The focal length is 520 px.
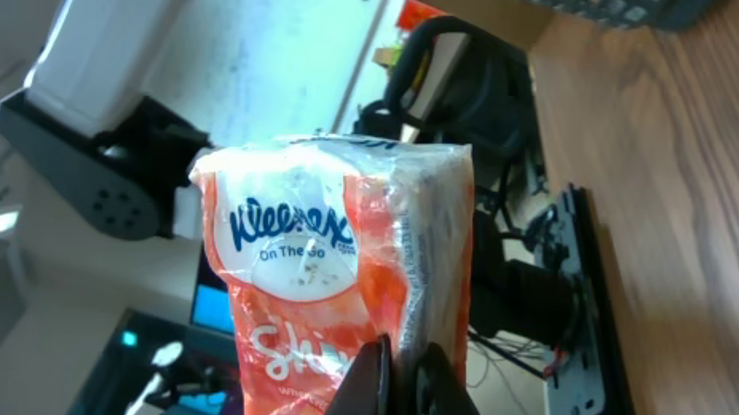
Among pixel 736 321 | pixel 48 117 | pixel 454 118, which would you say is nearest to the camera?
pixel 736 321

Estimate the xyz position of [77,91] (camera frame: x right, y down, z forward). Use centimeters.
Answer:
(-18.6, -7.4, 33.7)

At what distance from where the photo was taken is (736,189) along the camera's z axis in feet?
1.11

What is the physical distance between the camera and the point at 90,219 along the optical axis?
381 mm

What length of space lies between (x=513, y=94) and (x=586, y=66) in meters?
1.37

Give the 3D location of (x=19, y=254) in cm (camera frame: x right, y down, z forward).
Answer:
(-254.8, 33.9, 395.3)

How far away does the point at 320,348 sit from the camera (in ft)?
0.38

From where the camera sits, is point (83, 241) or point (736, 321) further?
point (83, 241)

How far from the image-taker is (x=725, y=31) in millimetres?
397

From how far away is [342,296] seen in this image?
110mm

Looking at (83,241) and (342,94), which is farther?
(83,241)

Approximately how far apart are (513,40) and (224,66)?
246.8cm

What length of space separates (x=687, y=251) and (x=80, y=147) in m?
0.43

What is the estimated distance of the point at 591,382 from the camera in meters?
0.39

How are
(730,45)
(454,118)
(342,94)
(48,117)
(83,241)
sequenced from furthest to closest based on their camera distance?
1. (83,241)
2. (342,94)
3. (454,118)
4. (730,45)
5. (48,117)

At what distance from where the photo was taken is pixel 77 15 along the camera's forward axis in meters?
0.31

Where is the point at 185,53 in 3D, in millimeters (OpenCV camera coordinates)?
(-1059, -895, 3018)

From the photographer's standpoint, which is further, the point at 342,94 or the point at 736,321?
the point at 342,94

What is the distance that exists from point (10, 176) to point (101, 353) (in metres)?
1.43

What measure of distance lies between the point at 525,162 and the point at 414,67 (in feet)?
2.46

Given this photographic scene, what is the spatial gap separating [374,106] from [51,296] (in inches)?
124.66

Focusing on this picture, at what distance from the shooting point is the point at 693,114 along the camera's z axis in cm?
40.6

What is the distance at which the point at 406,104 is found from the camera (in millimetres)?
2290
